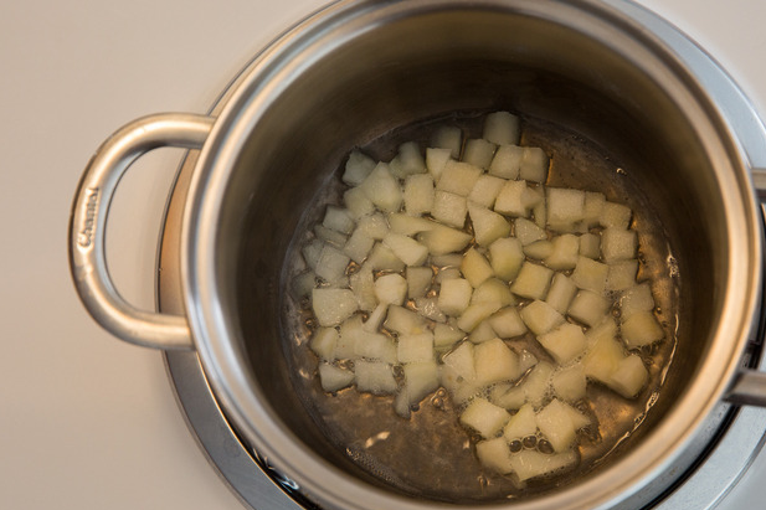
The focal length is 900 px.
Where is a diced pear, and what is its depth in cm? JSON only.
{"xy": [540, 463], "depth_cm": 37.2}
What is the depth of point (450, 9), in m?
0.34
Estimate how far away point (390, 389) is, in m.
0.39
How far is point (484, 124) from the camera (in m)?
0.42
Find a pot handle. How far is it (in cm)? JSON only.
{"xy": [97, 220], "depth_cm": 29.2}
